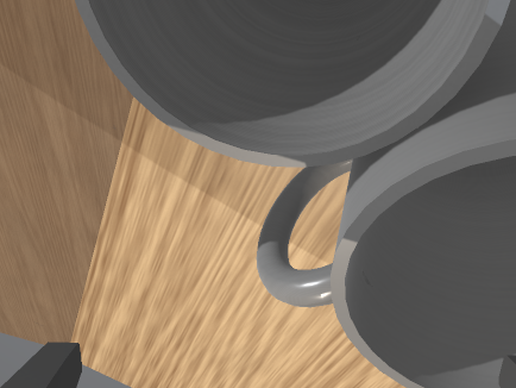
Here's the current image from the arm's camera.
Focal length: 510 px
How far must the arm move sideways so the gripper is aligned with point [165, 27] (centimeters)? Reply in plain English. For point [165, 27]: 2.9 centimeters to the left.
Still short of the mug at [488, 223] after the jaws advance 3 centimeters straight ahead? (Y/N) Y
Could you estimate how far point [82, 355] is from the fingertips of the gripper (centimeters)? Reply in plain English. 29.8 centimeters, roughly.
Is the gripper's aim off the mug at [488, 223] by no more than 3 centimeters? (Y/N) N
